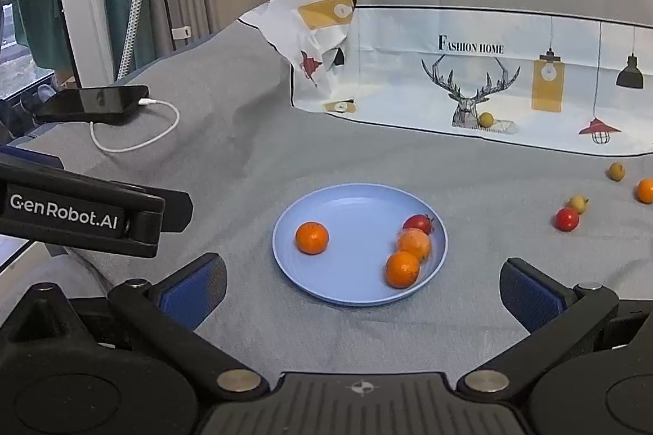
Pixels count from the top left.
Distance of the black phone at 112,106 relative to the blue plate at 362,218, in m? Round it.
Answer:
approx. 0.34 m
Distance of the red tomato at 422,223 relative to the red fruit at 566,220, in m? Round it.
Answer:
approx. 0.19 m
Can you tell whether the blue plate is broader than 0.45 m?
Answer:
nope
